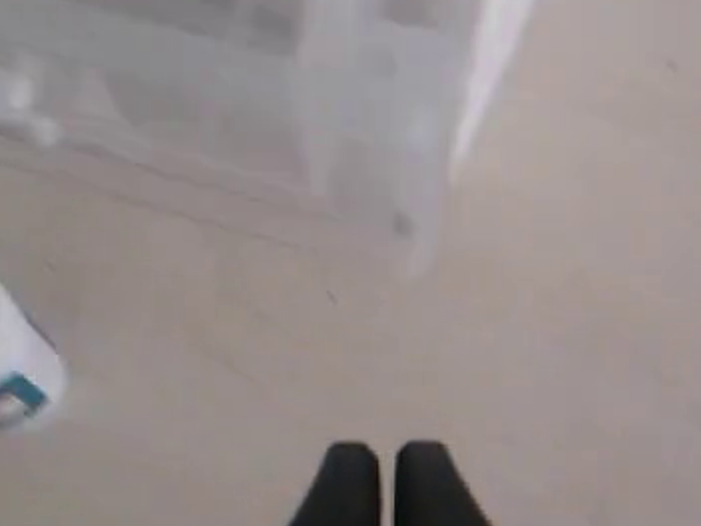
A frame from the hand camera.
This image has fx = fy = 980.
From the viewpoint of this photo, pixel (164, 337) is 35.1 cm away.
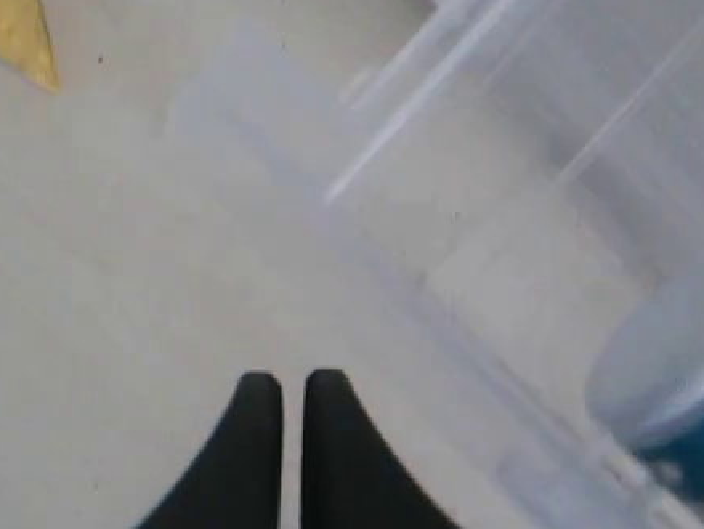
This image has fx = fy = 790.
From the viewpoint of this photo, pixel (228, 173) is 31.0 cm away.
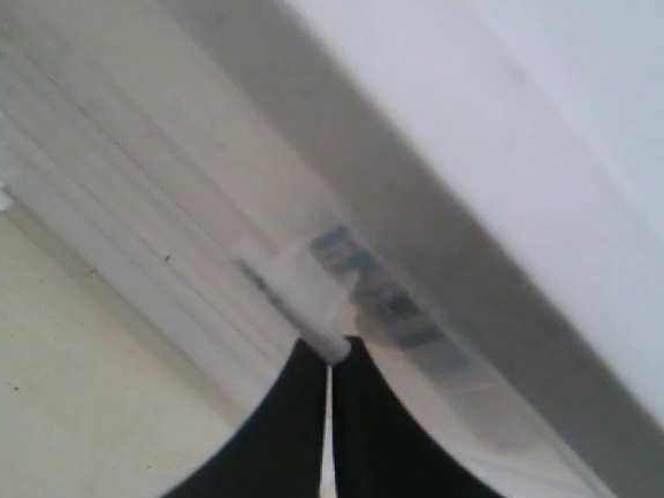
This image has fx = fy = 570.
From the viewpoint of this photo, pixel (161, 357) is 26.7 cm away.
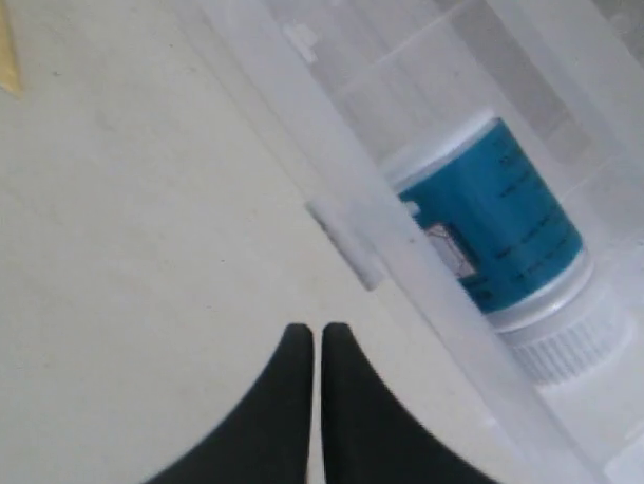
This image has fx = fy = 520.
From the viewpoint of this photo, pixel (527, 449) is 32.1 cm away.
